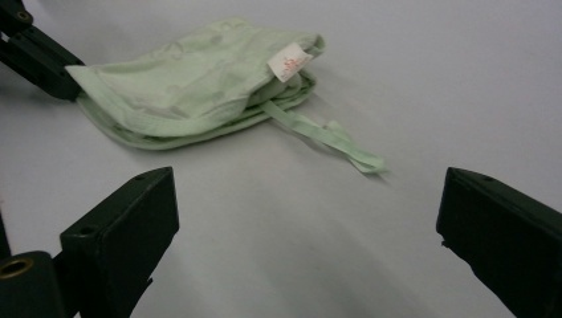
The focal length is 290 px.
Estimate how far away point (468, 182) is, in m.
0.080
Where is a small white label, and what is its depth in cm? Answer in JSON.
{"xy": [292, 58], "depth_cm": 15.6}
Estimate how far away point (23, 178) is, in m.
0.159
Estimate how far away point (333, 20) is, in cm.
25.7
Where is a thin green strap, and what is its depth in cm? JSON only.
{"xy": [333, 135], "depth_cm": 17.4}
